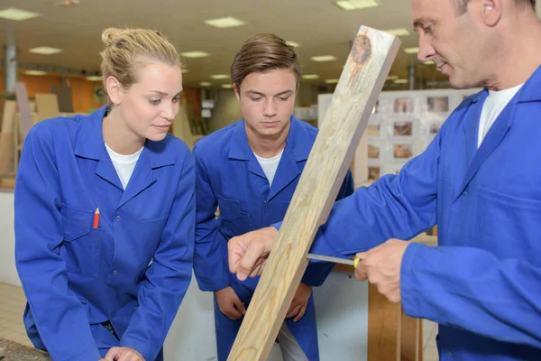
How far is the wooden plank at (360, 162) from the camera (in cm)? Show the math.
Opposite edges: (364, 132), (364, 184)
Real size ≈ 33.5 cm
Size in the image = 184 - 132 = 52 px
Focal length ≈ 480 px
Depth = focal length × real size / size in the image = 480 × 33.5 / 52 = 309.2 cm
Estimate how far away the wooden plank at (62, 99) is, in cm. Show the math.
Opposite edges: (62, 84), (62, 112)
Real size ≈ 33.0 cm
Size in the image = 112 - 84 = 28 px
Depth = focal length × real size / size in the image = 480 × 33.0 / 28 = 565.7 cm
